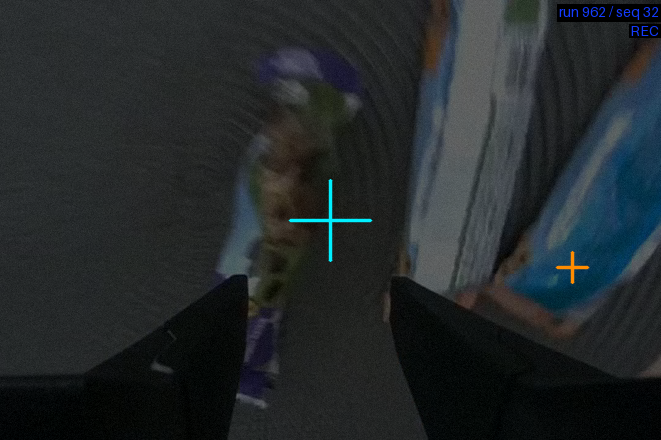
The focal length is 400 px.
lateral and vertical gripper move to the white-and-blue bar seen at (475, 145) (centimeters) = right: 4.8, then up: 3.6
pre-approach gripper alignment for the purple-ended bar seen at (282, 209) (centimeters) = left: 1.0, then up: 1.4
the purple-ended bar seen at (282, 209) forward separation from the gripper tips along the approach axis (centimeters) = 3.1
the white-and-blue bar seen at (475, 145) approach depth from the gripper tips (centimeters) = 2.5
